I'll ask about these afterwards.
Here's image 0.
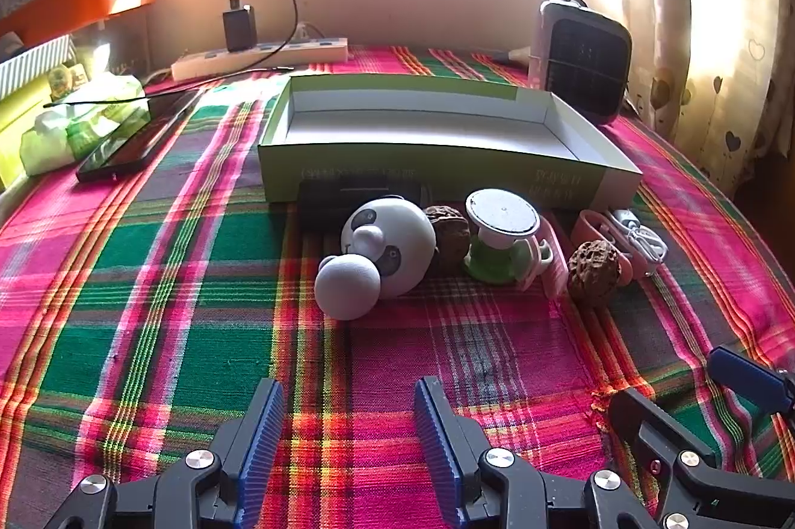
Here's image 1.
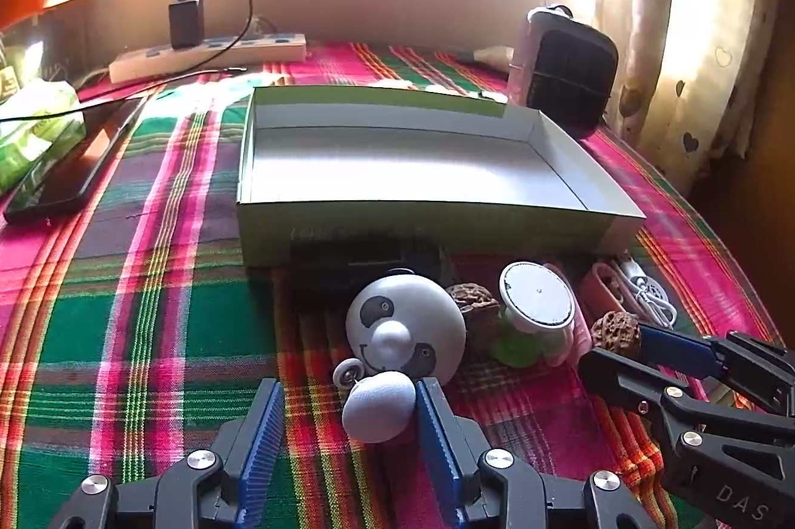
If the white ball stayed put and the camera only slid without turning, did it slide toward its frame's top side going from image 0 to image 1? yes
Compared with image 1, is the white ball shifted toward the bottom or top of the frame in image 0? top
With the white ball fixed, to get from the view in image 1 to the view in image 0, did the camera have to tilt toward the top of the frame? no
